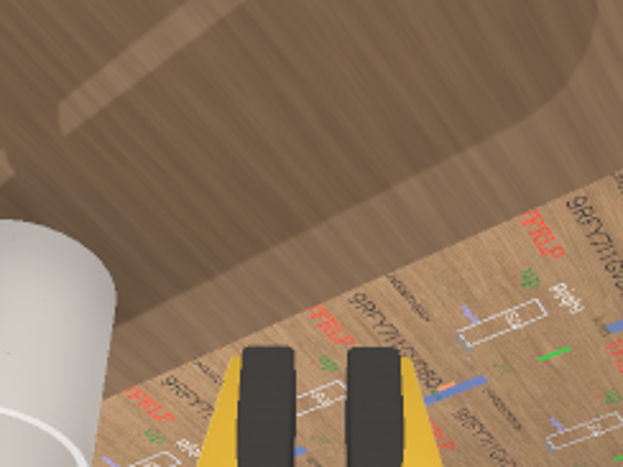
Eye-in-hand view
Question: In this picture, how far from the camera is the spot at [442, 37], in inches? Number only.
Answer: 12

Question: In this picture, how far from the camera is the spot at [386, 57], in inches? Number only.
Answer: 12

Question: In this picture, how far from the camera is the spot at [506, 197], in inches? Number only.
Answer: 14

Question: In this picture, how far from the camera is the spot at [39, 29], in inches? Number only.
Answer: 12

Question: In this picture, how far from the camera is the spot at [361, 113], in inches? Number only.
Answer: 13

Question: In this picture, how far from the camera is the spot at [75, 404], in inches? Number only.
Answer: 13

